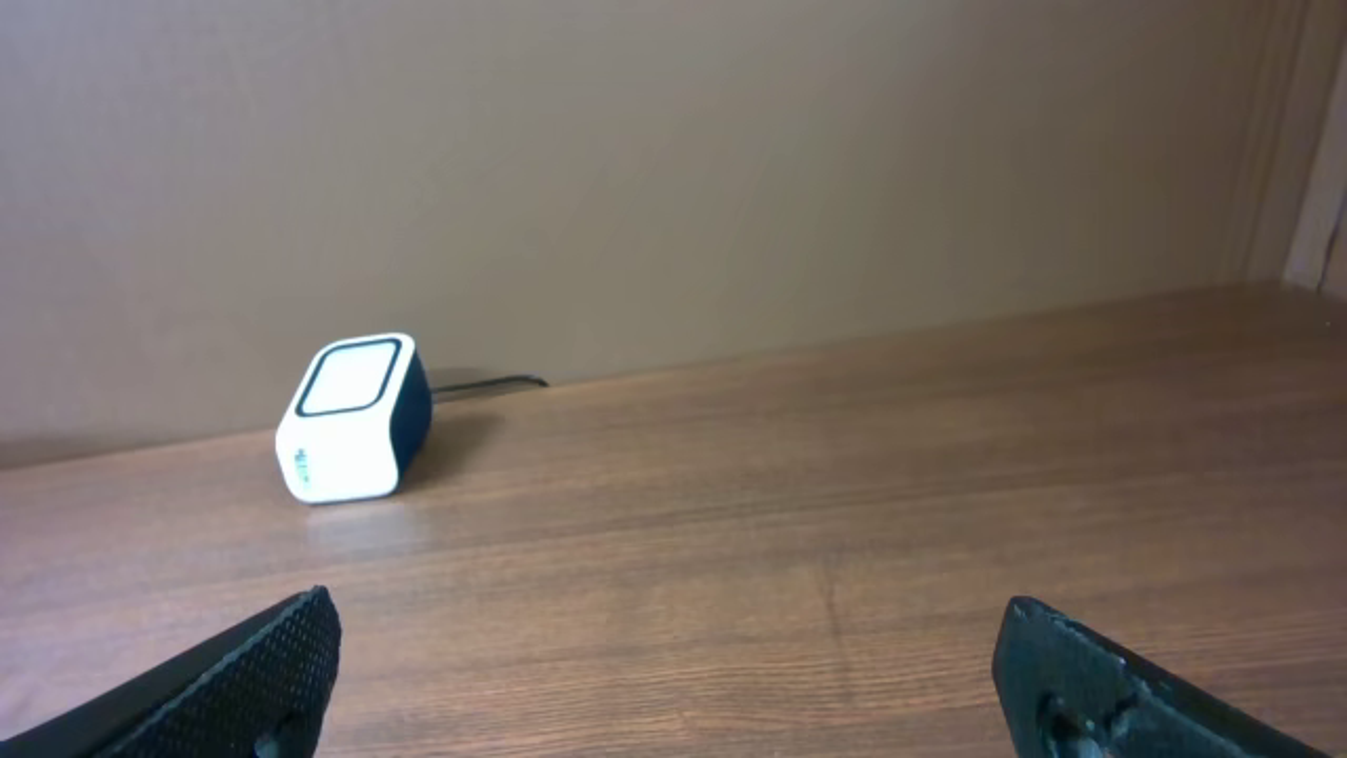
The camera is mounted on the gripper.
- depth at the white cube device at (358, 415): 494 mm.
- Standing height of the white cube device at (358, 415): 85 mm.
